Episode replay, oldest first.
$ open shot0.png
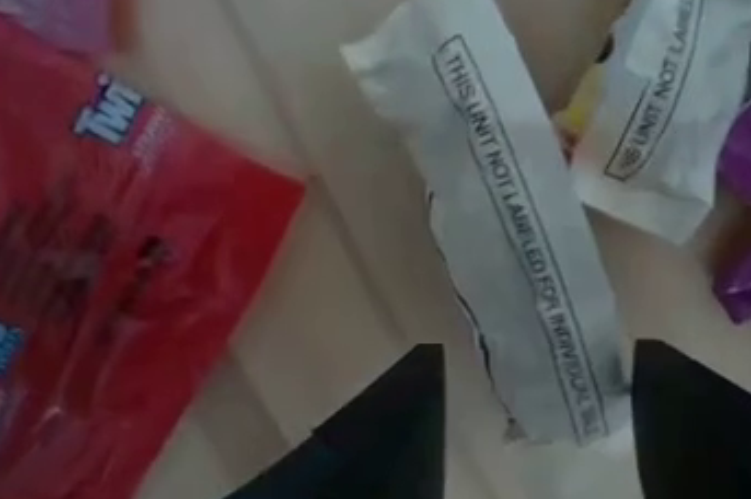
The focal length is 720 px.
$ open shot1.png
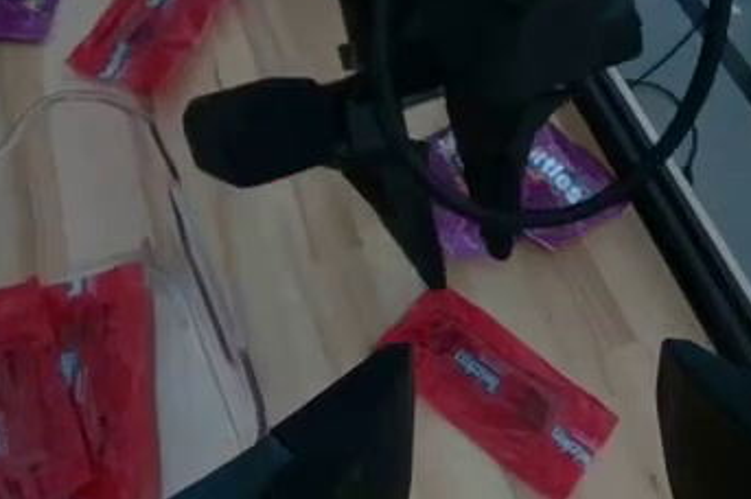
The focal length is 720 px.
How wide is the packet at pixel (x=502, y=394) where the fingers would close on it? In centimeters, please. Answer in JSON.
{"value_cm": 5.1}

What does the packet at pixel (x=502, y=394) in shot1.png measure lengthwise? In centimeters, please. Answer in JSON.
{"value_cm": 10.9}

